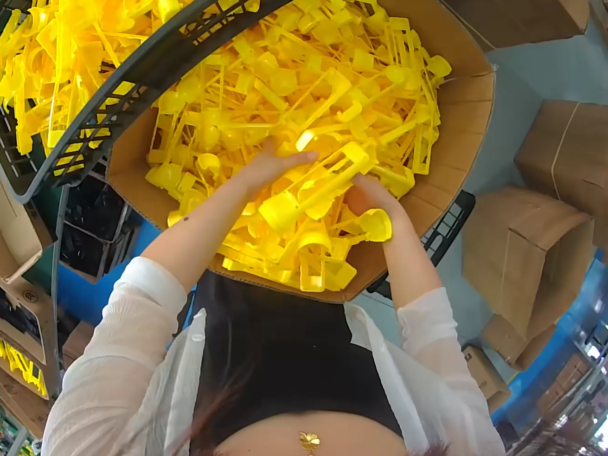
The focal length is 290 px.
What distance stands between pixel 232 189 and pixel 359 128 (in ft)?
0.795

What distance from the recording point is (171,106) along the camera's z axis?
0.469 meters

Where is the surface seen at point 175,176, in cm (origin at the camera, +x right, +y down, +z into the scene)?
(-23.9, -9.8, 49.1)

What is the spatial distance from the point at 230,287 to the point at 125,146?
343mm

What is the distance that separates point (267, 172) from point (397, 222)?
20.3 centimetres

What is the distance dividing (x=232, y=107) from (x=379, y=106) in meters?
0.298

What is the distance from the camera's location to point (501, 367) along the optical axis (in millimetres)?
1311

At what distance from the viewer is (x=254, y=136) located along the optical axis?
1.746ft

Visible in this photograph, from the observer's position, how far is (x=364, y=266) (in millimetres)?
520

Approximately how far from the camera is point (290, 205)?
357mm

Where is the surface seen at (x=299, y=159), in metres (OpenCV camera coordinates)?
(-0.004, -0.095, 0.388)

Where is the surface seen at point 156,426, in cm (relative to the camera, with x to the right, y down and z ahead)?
(-9.1, 13.0, 13.3)

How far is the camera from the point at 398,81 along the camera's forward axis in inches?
19.46

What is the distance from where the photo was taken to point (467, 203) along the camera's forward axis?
2.274 ft

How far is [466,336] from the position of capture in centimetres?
157.4

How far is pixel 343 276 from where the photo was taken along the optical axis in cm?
48.2
